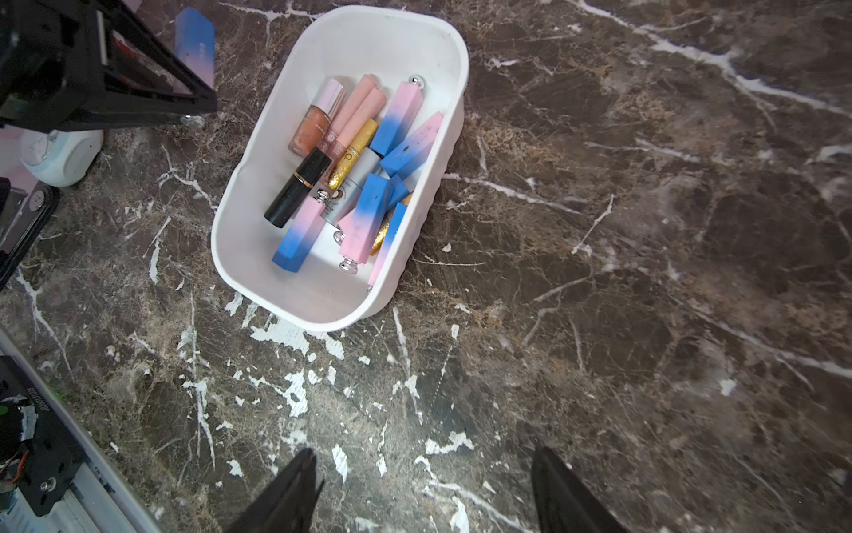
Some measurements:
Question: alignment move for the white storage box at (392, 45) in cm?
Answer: left: 3.0; up: 13.5

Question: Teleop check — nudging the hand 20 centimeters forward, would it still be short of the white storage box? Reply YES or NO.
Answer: YES.

